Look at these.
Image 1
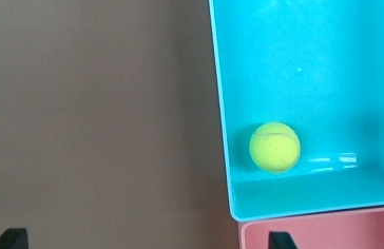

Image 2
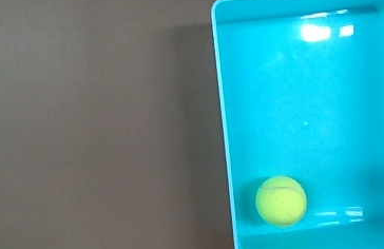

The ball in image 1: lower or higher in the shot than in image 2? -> higher
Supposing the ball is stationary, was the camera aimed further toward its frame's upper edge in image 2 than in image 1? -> yes
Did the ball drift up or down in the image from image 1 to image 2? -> down
